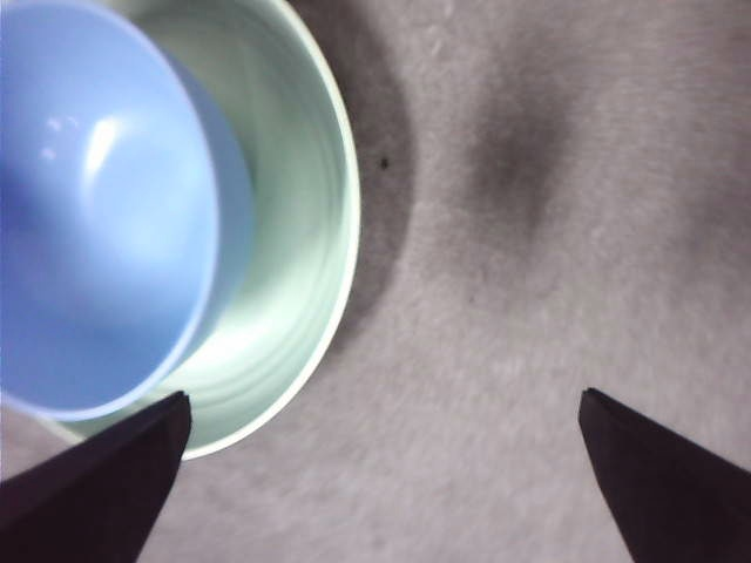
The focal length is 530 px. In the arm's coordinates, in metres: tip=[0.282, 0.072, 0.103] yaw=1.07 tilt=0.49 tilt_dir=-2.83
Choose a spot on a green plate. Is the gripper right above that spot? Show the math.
Green plate: at (251, 52)
Spot straight below the gripper: (461, 354)
Offset right in the picture ~ -0.083 m
Offset up in the picture ~ 0.116 m
Picture right, in the arm's axes = (cos(yaw), sin(yaw)) = (cos(1.07), sin(1.07)) = (0.480, 0.877)
Picture up, in the arm's axes = (-sin(yaw), cos(yaw)) = (-0.877, 0.480)
Move = offset right * picture right + offset up * picture up = -0.083 * (0.480, 0.877) + 0.116 * (-0.877, 0.480) = (-0.142, -0.017) m
Goal = tip + move = (0.282, 0.072) + (-0.142, -0.017) = (0.140, 0.055) m
Distance to move = sqrt((-0.142)**2 + (-0.017)**2) = 0.143 m
Lined up (within 0.02 m)? 0.143 >= 0.02, so no
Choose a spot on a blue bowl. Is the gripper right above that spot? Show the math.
Blue bowl: at (126, 184)
Spot straight below the gripper: (461, 354)
Offset right in the picture ~ -0.143 m
Offset up in the picture ~ 0.066 m
Picture right, in the arm's axes = (cos(yaw), sin(yaw)) = (cos(1.07), sin(1.07)) = (0.480, 0.877)
Picture up, in the arm's axes = (-sin(yaw), cos(yaw)) = (-0.877, 0.480)
Move = offset right * picture right + offset up * picture up = -0.143 * (0.480, 0.877) + 0.066 * (-0.877, 0.480) = (-0.127, -0.094) m
Goal = tip + move = (0.282, 0.072) + (-0.127, -0.094) = (0.155, -0.022) m
Distance to move = sqrt((-0.127)**2 + (-0.094)**2) = 0.158 m
Lined up (within 0.02 m)? 0.158 >= 0.02, so no
